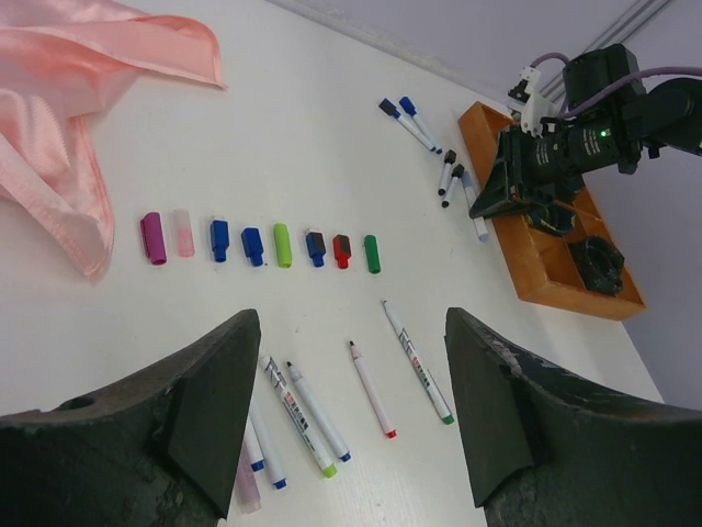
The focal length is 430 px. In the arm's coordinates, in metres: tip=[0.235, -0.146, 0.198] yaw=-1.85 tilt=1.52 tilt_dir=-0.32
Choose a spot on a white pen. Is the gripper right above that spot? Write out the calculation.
White pen: at (425, 376)
Where the gripper would land: (200, 438)
Offset right in the picture ≈ 0.194 m
Offset up in the picture ≈ 0.078 m
Picture right, in the arm's axes = (cos(yaw), sin(yaw)) = (cos(-1.85), sin(-1.85)) = (-0.276, -0.961)
Picture up, in the arm's axes = (-sin(yaw), cos(yaw)) = (0.961, -0.276)
Move = offset right · picture right + offset up · picture up = 0.194 · (-0.276, -0.961) + 0.078 · (0.961, -0.276) = (0.021, -0.208) m
New position = tip + move = (0.235, -0.146) + (0.021, -0.208) = (0.256, -0.354) m
Distance to move = √(0.021² + (-0.208)²) = 0.209 m
Lined up (within 0.02 m)? 0.209 ≥ 0.02, so no
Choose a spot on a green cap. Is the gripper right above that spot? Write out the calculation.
Green cap: at (281, 235)
Where the gripper would land: (200, 438)
Offset right in the picture ≈ 0.034 m
Offset up in the picture ≈ 0.177 m
Picture right, in the arm's axes = (cos(yaw), sin(yaw)) = (cos(-1.85), sin(-1.85)) = (-0.276, -0.961)
Picture up, in the arm's axes = (-sin(yaw), cos(yaw)) = (0.961, -0.276)
Move = offset right · picture right + offset up · picture up = 0.034 · (-0.276, -0.961) + 0.177 · (0.961, -0.276) = (0.161, -0.082) m
New position = tip + move = (0.235, -0.146) + (0.161, -0.082) = (0.396, -0.228) m
Distance to move = √(0.161² + (-0.082)²) = 0.181 m
Lined up (within 0.02 m)? 0.181 ≥ 0.02, so no
